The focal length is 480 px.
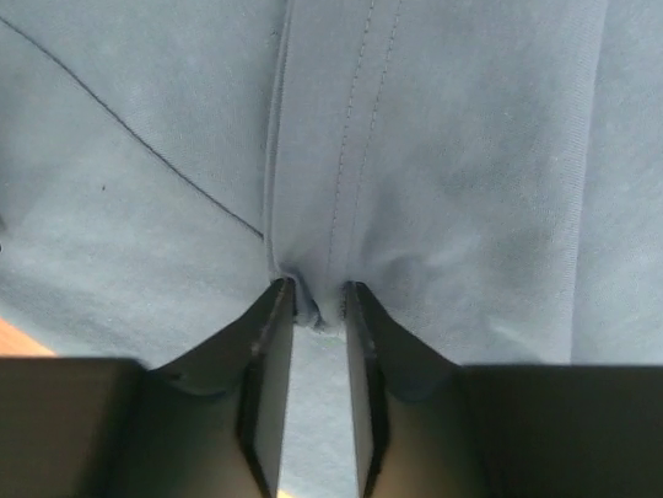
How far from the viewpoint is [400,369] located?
0.262 feet

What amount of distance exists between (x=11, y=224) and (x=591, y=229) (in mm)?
180

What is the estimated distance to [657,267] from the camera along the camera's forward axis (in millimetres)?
152

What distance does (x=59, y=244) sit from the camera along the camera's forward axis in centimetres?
15.3

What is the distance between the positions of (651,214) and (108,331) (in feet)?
0.596

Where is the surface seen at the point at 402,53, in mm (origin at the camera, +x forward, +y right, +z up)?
(120, 18, 50)

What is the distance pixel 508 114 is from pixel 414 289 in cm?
6.0

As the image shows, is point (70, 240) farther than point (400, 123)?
Yes

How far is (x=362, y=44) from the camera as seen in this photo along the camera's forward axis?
0.119m

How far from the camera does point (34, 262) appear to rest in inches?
6.15

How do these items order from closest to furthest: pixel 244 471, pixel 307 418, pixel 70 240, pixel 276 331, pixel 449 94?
pixel 244 471, pixel 276 331, pixel 449 94, pixel 70 240, pixel 307 418

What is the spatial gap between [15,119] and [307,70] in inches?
3.32

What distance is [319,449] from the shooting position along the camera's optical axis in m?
0.200

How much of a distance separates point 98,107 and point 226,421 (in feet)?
0.370

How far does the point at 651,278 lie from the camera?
0.506ft

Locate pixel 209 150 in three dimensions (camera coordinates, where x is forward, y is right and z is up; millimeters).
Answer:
(136, -35, 28)

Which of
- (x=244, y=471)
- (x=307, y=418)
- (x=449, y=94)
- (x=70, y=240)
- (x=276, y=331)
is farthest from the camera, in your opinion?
(x=307, y=418)

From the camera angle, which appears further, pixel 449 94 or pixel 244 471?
pixel 449 94

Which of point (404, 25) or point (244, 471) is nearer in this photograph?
point (244, 471)

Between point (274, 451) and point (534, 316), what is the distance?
10.3 cm

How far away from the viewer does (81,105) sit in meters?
0.130

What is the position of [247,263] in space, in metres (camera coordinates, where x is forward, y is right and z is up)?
(0.155, -0.027, -0.005)

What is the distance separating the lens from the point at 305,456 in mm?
202
